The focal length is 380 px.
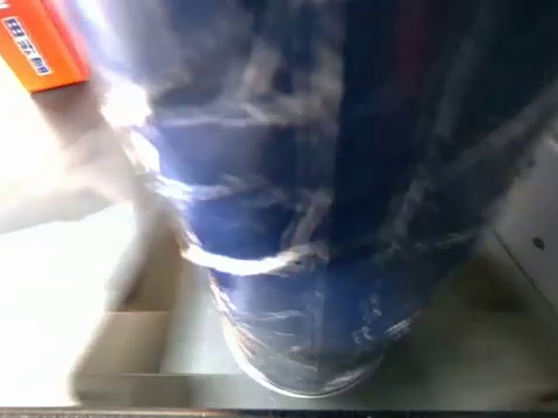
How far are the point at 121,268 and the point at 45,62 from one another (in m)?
0.16

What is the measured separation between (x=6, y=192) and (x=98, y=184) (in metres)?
0.06

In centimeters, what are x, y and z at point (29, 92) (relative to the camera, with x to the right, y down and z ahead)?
(-17.4, -8.2, 26.5)

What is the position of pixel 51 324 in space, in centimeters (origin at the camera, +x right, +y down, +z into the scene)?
(-10.5, 5.4, 17.5)

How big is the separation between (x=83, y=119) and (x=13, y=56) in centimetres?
5.6

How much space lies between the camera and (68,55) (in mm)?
246

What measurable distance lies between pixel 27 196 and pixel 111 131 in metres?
0.06

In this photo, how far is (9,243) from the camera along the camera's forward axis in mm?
201

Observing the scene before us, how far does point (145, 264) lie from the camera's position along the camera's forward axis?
0.614 feet

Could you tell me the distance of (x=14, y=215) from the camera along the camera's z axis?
212 mm

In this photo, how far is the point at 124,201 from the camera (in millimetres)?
211

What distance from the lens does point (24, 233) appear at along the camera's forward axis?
20.4 centimetres

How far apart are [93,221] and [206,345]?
0.401 feet

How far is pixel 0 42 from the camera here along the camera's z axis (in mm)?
231

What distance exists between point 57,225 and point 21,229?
20mm

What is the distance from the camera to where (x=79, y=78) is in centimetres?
26.0

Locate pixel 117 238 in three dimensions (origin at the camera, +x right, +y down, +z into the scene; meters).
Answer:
(-0.084, 0.016, 0.198)

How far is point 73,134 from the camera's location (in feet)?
0.80
